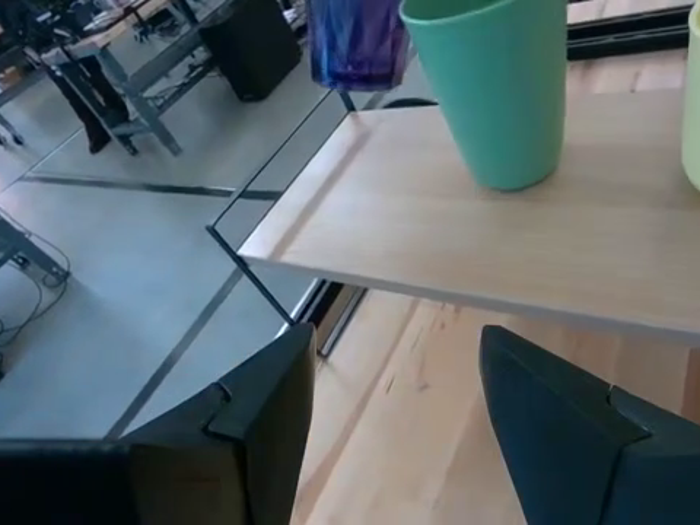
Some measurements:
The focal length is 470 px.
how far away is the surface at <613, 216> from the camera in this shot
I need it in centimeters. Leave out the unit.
25.7
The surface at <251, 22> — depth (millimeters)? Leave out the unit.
3080
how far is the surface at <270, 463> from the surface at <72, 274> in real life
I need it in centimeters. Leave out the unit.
303.6
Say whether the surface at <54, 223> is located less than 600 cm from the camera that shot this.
Yes
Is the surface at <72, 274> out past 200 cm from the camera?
Yes
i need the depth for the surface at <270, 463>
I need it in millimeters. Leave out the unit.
71
